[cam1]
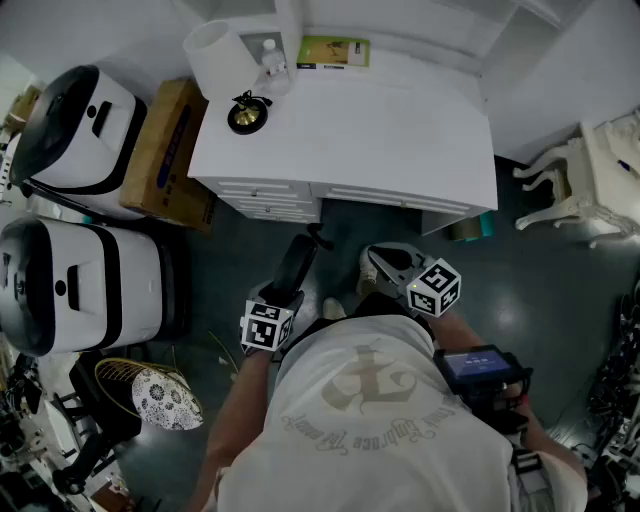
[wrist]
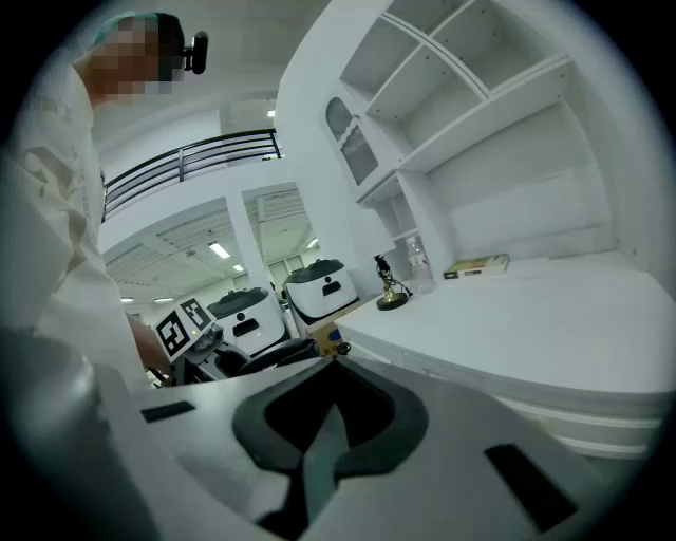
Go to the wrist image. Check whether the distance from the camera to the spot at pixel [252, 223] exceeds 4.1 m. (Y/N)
N
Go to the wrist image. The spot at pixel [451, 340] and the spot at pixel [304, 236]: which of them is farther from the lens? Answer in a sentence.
The spot at pixel [304, 236], it's more distant.
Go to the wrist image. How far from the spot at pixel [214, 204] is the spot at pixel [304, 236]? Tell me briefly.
About 2.3 m, straight-line.
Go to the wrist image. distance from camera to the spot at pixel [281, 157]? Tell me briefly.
About 2.1 m from the camera.
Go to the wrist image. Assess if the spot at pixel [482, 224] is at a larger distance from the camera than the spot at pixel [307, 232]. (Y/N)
N
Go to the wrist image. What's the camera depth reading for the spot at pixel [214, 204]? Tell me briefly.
Roughly 1.7 m from the viewpoint.
